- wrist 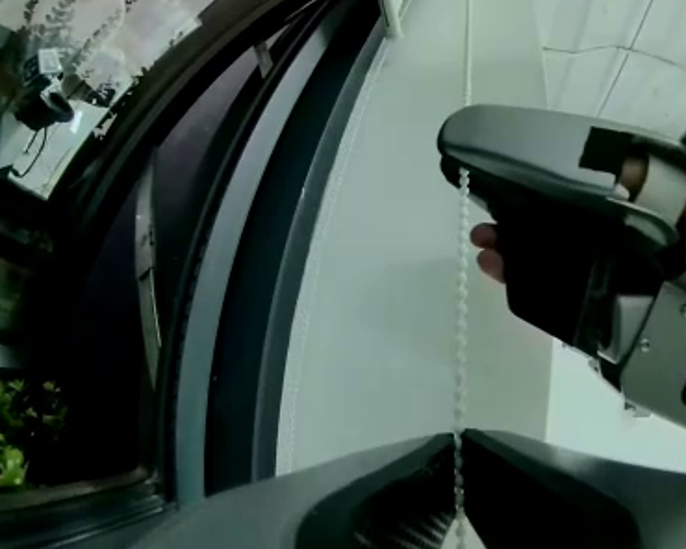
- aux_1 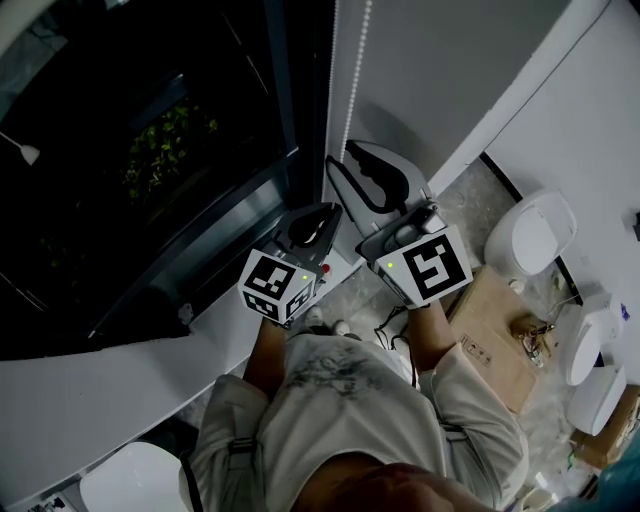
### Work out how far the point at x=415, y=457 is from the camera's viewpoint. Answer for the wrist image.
about 7.9cm

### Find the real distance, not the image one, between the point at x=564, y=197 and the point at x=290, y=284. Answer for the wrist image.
about 22.1cm

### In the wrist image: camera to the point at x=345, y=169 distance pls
about 30.4cm

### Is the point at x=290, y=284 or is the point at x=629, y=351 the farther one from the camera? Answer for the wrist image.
the point at x=290, y=284

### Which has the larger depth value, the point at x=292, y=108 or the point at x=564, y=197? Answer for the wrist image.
the point at x=292, y=108

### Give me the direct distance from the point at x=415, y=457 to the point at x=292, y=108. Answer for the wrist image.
about 32.0cm

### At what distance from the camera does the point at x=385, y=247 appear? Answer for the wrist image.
about 25.6cm

